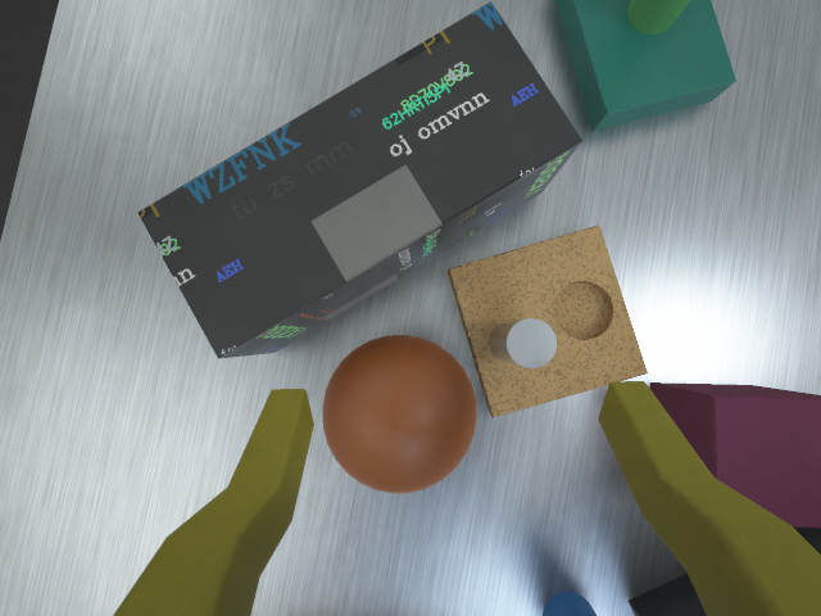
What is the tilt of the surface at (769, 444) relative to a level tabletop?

approximately 0°

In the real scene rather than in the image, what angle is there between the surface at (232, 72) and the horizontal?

approximately 0°

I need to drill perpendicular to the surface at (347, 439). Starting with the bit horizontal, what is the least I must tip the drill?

approximately 54°

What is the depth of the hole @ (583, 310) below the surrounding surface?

approximately 0.7 cm

